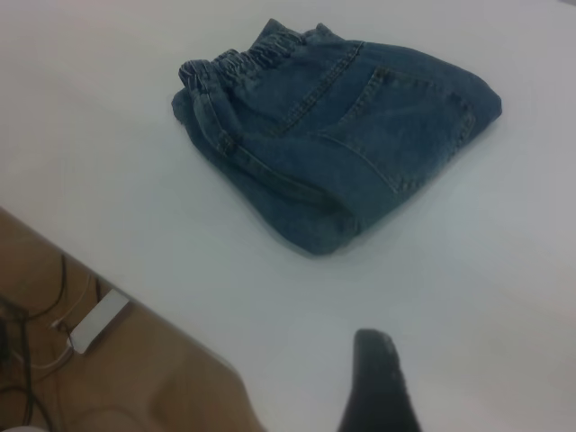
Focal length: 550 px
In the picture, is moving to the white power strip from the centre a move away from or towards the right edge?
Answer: away from
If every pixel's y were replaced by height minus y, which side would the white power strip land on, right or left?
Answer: left
